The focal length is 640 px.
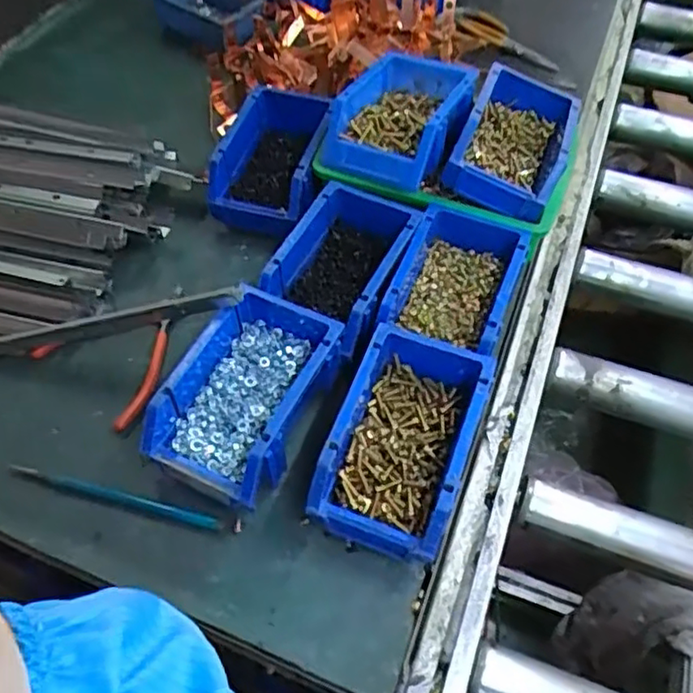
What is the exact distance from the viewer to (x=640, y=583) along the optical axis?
0.78m

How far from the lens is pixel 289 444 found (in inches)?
21.13

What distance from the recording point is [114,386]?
1.983 feet

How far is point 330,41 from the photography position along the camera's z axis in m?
0.85

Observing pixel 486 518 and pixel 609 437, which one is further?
pixel 609 437

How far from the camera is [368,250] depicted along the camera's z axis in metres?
0.65

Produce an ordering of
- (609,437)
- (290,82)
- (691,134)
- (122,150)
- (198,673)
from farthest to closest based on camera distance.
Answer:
1. (609,437)
2. (691,134)
3. (290,82)
4. (122,150)
5. (198,673)

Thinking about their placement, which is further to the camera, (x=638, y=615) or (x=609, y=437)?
(x=609, y=437)

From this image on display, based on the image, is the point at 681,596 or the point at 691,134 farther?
the point at 691,134

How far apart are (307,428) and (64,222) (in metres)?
0.33

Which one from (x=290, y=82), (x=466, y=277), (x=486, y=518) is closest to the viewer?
(x=486, y=518)

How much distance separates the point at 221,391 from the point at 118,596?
9.76 inches

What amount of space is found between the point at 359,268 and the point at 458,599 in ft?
1.06

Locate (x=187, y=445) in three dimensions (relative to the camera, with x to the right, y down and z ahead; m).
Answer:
(-0.126, 0.079, 0.506)

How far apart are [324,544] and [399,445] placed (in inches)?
3.81

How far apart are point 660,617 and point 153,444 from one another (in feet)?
2.02

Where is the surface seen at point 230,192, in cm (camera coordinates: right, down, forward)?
(-12.5, -16.5, 68.3)

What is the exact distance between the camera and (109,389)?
0.58 metres

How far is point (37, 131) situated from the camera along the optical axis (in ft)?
2.22

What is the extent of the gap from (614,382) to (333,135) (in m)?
0.38

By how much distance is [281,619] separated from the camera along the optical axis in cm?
46.3

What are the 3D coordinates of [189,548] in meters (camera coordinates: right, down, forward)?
(-0.121, 0.155, 0.490)

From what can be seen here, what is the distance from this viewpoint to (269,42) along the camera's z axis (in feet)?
2.70
